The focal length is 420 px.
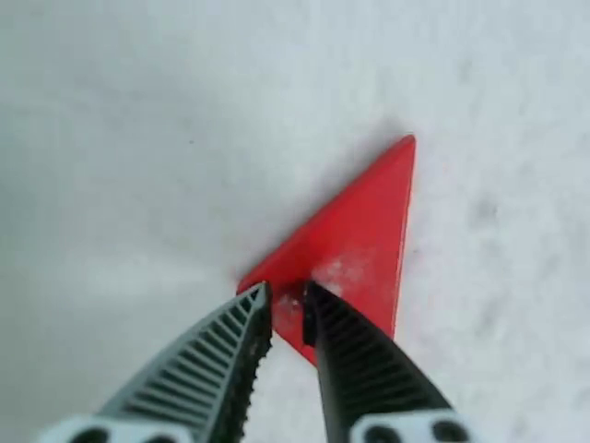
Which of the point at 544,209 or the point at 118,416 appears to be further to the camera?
the point at 544,209

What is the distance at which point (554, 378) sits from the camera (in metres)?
0.135

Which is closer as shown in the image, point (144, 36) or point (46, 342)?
point (144, 36)

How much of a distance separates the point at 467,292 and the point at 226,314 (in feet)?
0.231

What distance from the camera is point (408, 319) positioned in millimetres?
127

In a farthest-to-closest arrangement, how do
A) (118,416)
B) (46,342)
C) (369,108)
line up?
(46,342)
(369,108)
(118,416)

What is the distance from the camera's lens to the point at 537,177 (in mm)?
110

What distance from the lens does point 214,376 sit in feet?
0.297

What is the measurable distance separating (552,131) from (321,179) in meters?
0.059

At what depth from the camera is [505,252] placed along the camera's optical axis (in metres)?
0.118

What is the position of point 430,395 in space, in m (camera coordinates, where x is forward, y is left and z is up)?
(0.085, -0.028, -0.035)

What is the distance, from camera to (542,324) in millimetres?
127

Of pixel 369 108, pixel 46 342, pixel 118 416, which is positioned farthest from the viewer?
pixel 46 342

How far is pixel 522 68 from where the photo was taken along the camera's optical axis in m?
0.100

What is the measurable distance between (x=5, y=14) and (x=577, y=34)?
0.135m

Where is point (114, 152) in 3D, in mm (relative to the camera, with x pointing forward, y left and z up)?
(109, 47, 18)

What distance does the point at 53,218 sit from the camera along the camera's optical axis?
0.383 ft

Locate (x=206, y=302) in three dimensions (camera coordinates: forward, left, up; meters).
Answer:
(0.126, 0.027, -0.024)

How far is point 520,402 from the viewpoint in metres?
0.139

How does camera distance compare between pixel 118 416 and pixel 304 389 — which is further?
pixel 304 389

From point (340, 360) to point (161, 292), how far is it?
59 millimetres

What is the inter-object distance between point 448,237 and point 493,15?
5.6 cm
